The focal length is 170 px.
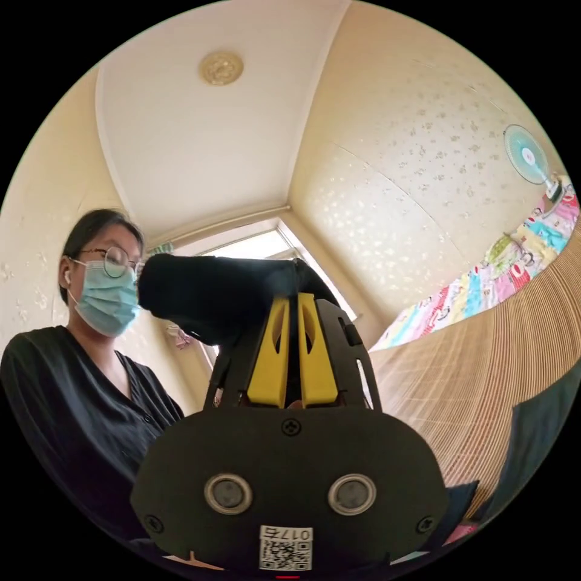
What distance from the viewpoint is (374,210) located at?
63.29 inches

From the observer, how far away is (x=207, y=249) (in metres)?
2.598

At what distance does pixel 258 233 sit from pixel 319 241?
111.7cm

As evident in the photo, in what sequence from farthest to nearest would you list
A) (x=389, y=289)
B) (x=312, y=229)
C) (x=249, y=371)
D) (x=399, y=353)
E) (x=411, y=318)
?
(x=312, y=229), (x=389, y=289), (x=411, y=318), (x=399, y=353), (x=249, y=371)

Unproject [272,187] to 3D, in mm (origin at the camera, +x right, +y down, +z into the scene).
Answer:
(-255, -1799, 2522)

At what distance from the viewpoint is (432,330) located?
86.9 cm

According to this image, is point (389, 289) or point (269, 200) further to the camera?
point (269, 200)

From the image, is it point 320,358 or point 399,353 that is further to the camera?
point 399,353

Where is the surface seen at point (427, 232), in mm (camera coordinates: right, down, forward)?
(1316, -587, 1208)

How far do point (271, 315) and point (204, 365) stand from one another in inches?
76.60

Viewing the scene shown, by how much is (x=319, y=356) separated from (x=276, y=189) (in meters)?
3.114

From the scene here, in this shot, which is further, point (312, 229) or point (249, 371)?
point (312, 229)

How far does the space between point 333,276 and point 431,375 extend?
200.0cm

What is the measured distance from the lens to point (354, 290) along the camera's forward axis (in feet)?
7.705

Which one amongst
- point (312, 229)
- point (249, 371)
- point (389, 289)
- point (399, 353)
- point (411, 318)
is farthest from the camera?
point (312, 229)

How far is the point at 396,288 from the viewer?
180.6cm

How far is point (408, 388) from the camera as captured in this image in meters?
0.593

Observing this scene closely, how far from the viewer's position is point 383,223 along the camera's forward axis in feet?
5.237

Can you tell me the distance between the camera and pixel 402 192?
1.235m

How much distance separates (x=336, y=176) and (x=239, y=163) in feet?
4.427

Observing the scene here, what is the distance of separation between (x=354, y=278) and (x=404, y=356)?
1643 mm

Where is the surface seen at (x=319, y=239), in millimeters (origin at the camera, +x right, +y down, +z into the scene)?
(525, -909, 2681)

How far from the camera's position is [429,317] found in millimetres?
1060
